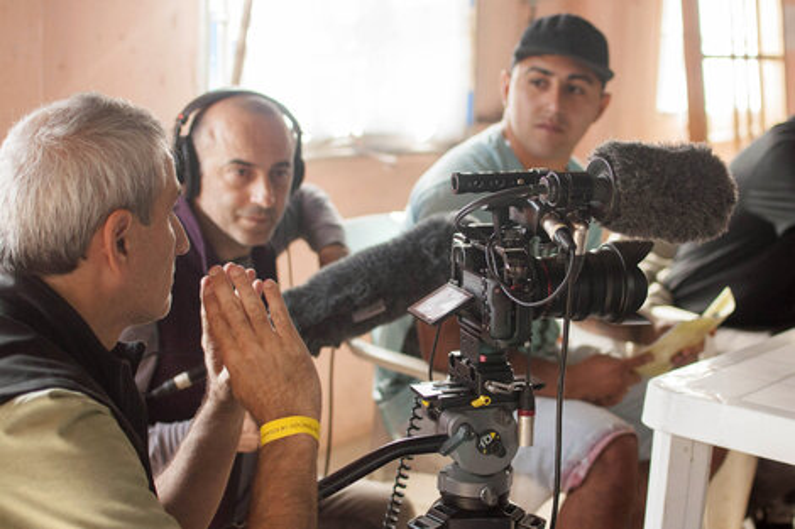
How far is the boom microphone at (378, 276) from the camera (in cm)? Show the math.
Edge pixels: (287, 309), (452, 232)
Actual size across the line of sight ≈ 30.2 cm
Apparent size = √((452 - 287)² + (309 - 232)²) = 182 px
Focal length ≈ 870 px
Distance = focal length × actual size / apparent size = 870 × 30.2 / 182 = 144.4 cm
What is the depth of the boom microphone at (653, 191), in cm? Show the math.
Edge pixels: (587, 168), (731, 176)
Actual size across the line of sight ≈ 16.5 cm
Apparent size = √((731 - 587)² + (176 - 168)²) = 144 px
Distance = focal length × actual size / apparent size = 870 × 16.5 / 144 = 99.7 cm
